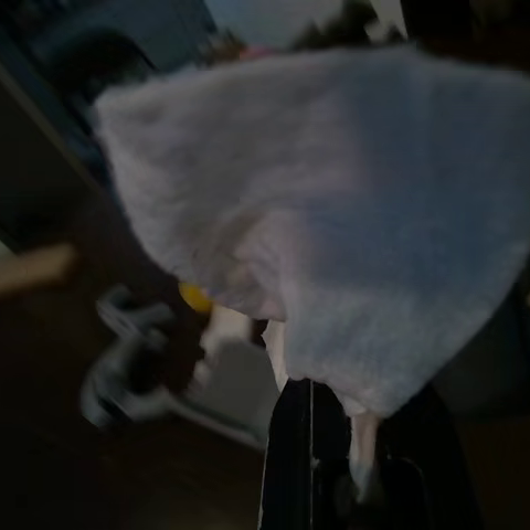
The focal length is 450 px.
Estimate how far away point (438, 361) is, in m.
0.07
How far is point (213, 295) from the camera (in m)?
0.08
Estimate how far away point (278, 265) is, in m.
0.07
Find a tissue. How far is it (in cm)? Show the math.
Position in the image: (332, 210)
Edge pixels: (316, 380), (359, 48)
Apparent size = sqrt((359 - 316)**2 + (380 - 48)**2) = 335 px
Actual size ~ 5.0 cm
Distance = focal length * actual size / apparent size = 450 * 5.0 / 335 = 6.7 cm
